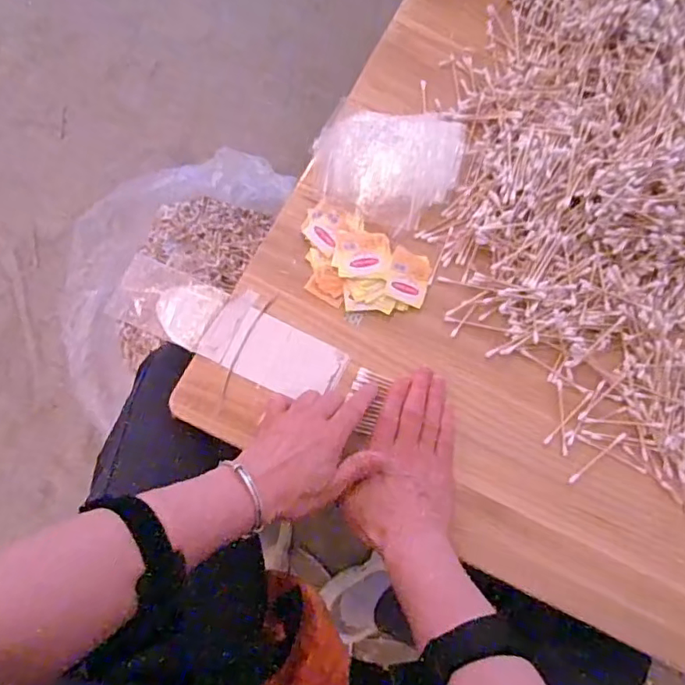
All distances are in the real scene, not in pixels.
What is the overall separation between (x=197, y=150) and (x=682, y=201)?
894 millimetres

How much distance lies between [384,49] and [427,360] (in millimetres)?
356

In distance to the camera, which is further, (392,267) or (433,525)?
(392,267)

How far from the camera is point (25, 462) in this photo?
98.9cm

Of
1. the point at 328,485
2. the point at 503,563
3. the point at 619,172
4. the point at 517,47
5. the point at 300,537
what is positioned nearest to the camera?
the point at 328,485

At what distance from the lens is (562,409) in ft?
1.71

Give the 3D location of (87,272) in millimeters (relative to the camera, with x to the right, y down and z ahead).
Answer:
(-390, -107, 849)

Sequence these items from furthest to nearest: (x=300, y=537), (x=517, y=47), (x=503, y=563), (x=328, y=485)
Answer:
(x=300, y=537), (x=517, y=47), (x=503, y=563), (x=328, y=485)

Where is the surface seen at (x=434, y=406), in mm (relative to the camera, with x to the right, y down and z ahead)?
(84, 59, 505)

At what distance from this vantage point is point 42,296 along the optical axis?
109.8cm

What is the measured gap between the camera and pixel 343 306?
53.1cm

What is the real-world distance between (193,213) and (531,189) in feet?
2.15

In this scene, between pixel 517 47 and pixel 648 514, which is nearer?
pixel 648 514

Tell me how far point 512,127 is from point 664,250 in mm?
196

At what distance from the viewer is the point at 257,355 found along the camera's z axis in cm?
51.7

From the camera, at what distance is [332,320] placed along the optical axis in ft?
1.74

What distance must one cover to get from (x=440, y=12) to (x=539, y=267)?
1.073 ft

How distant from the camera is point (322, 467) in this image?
0.44 meters

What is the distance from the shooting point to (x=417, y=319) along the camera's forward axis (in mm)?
536

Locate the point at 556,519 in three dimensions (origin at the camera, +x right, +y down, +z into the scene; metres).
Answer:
(0.191, 0.158, 0.495)

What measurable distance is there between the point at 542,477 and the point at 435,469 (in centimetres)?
10.4

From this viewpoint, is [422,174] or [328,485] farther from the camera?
[422,174]

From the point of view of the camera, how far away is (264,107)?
1170mm
